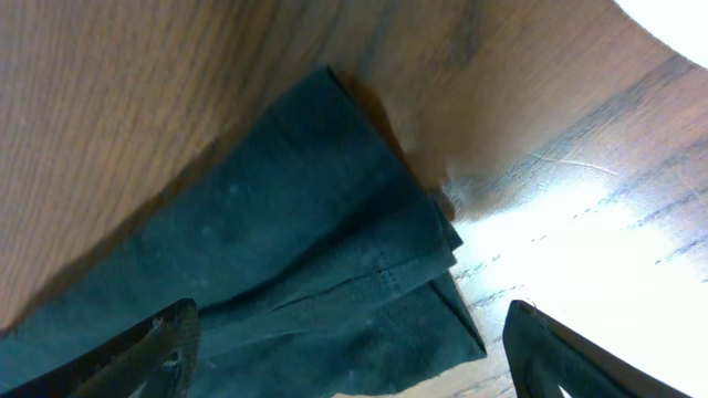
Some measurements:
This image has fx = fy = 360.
**L/R offset to the grey garment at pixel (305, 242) from the tips? (Unit: cm)**
1.7 centimetres to the left.

**The grey garment — how far ahead of the fingertips along the approach axis?
(A) 2.1 centimetres (B) 4.3 centimetres**
(B) 4.3 centimetres

